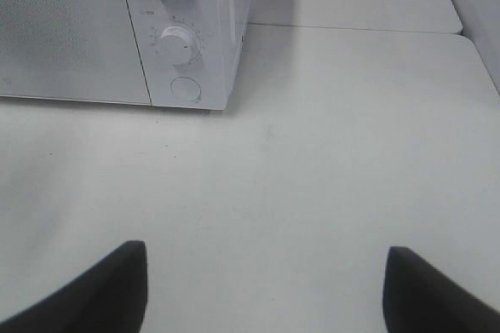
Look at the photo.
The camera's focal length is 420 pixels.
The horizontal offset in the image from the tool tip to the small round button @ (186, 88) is 9.0 cm to the left.
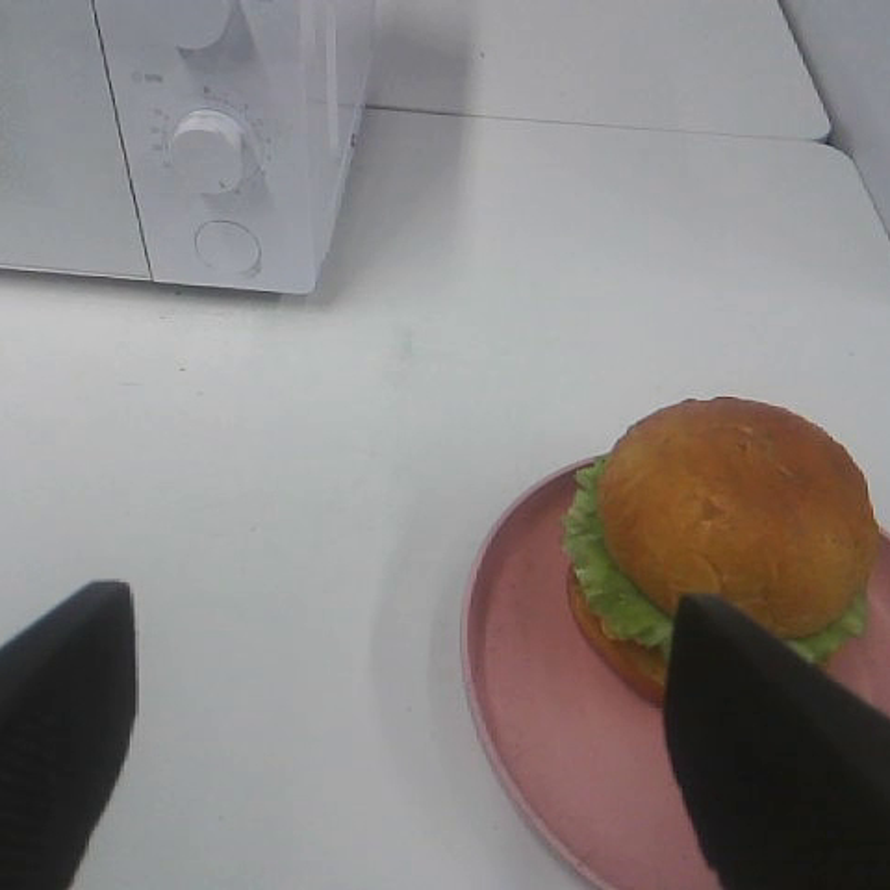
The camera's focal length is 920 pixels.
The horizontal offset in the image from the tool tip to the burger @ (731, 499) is 11.1 cm to the right.
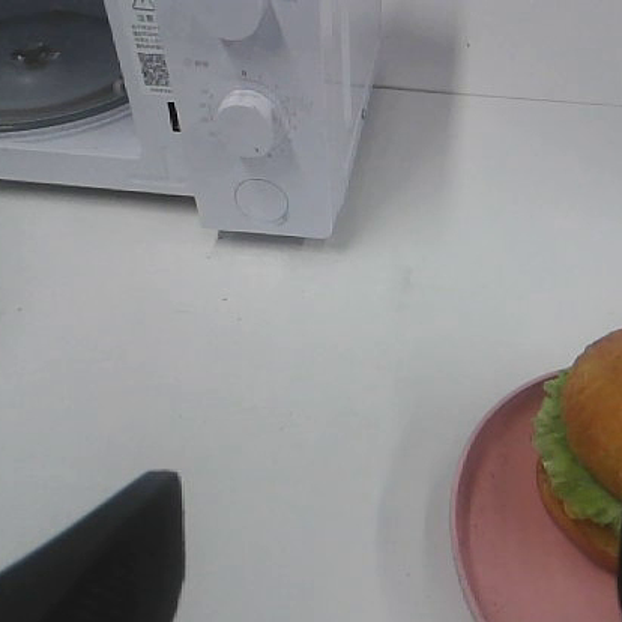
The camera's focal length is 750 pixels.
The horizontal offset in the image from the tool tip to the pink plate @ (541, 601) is 6.4 cm to the right.
